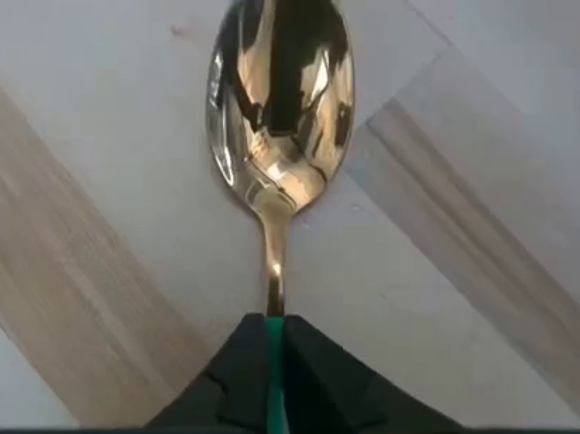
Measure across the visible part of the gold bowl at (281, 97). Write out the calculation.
Physical size ≈ 2.9 cm
Edges: (213, 157), (343, 157)
Size in pixels = 343 - 213 = 130 px
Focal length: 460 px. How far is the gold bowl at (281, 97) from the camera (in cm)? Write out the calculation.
Distance = focal length · physical size / size in pixels = 460 · 2.9 / 130 = 10.3 cm
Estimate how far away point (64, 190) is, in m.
0.12
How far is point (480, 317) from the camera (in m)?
0.11
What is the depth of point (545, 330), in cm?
10.8
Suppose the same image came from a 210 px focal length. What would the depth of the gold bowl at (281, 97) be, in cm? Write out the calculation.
Distance = focal length · physical size / size in pixels = 210 · 2.9 / 130 = 4.7 cm
